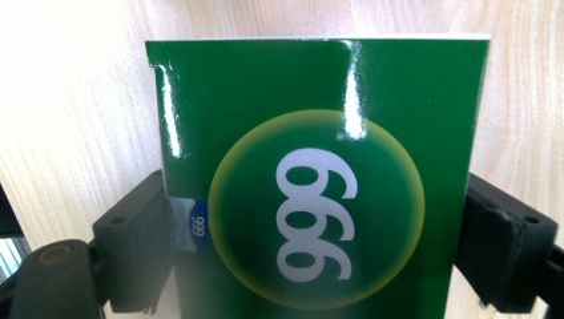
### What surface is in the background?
A light wood-grain surface

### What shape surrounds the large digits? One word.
Circle

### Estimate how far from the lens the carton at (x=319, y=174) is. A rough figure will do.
68 mm

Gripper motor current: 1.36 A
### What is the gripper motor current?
1.36 A

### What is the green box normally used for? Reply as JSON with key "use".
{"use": "holding and packaging a product"}

